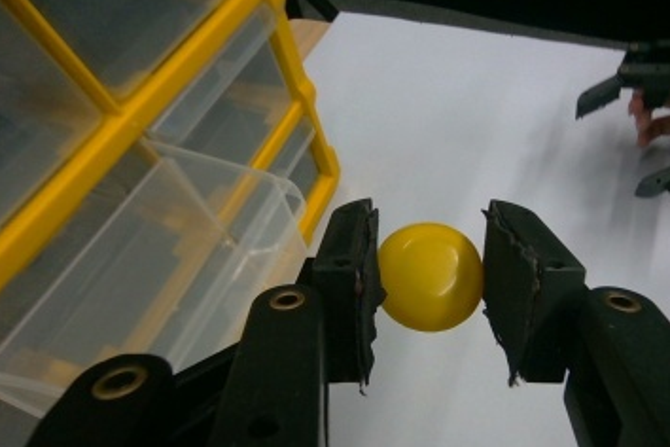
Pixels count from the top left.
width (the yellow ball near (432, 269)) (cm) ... 2
